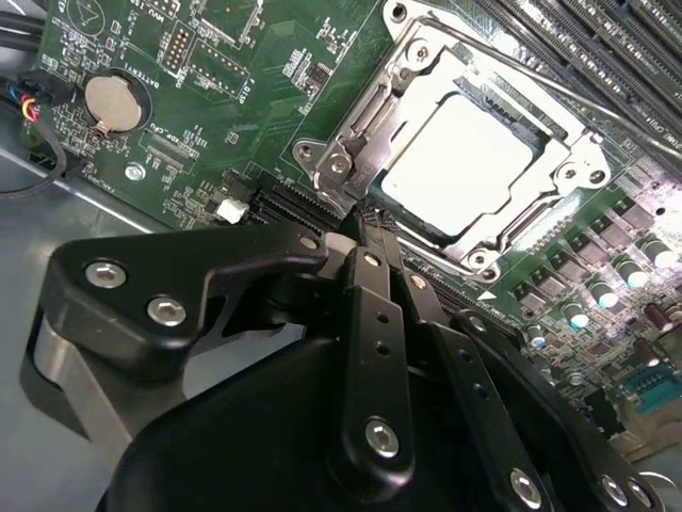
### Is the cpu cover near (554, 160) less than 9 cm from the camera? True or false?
False.

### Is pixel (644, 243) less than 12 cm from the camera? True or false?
False.

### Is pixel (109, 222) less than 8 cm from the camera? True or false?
False.

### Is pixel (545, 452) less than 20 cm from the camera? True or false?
True.

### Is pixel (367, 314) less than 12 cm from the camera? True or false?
True.

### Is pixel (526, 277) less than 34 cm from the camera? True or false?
True.

